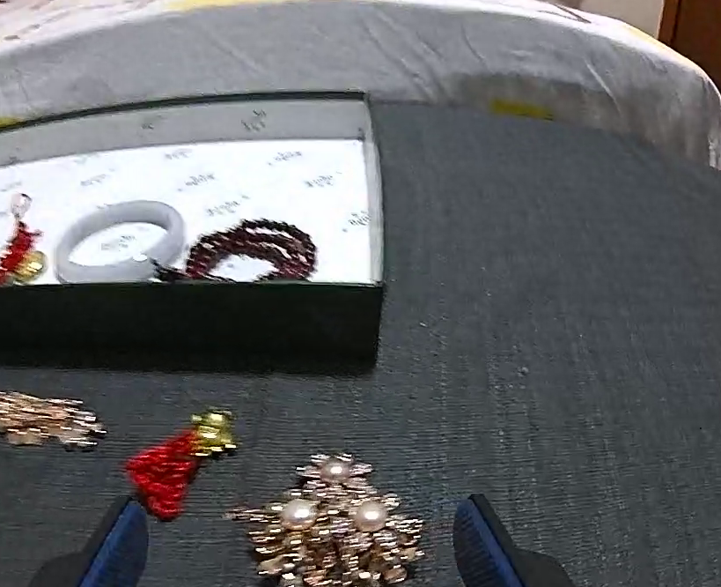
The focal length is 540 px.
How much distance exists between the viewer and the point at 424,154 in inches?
14.63

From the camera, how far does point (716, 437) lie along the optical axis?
0.180 m

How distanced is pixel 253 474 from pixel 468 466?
7.0cm

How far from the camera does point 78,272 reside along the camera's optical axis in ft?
0.747

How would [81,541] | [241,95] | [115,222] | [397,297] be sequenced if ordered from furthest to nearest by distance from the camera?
[241,95]
[115,222]
[397,297]
[81,541]

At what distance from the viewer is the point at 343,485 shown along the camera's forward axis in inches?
6.00

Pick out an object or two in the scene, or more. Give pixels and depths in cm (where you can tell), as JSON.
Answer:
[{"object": "pale jade bangle", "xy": [122, 236]}, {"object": "gold pearl brooch", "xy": [334, 544], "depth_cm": 13.5}, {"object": "red tassel charm", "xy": [171, 469], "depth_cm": 15.1}, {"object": "dark round table", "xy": [609, 373], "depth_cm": 20.6}, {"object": "gold chain", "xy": [34, 419]}, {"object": "dark green tray", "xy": [91, 319], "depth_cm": 18.7}]

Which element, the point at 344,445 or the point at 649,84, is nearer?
the point at 344,445

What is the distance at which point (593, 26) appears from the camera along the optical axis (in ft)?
1.741

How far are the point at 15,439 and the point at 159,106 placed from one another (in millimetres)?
256

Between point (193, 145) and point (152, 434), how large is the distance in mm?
240

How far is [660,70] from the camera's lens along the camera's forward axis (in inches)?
19.20

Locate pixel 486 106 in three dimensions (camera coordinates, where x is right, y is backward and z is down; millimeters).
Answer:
(128, -515, -190)

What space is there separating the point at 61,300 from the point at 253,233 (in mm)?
98

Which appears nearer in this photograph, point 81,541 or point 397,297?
point 81,541

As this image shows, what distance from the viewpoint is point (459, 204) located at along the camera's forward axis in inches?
12.18

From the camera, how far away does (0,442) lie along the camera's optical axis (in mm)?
162

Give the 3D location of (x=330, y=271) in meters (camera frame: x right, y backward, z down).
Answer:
(-0.013, -0.241, -0.010)
